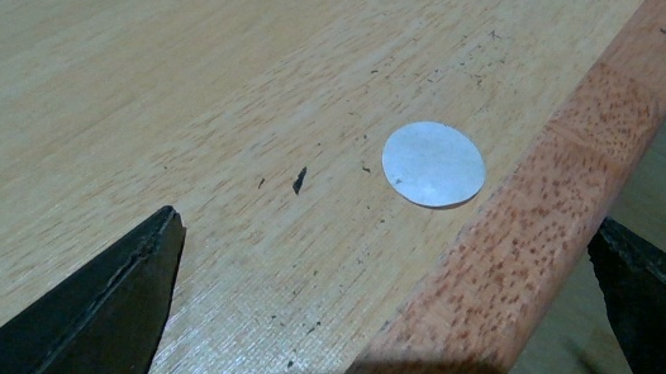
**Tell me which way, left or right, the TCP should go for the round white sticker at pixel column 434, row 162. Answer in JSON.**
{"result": "right"}

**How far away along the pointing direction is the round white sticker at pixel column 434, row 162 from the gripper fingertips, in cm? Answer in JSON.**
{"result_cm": 2.1}

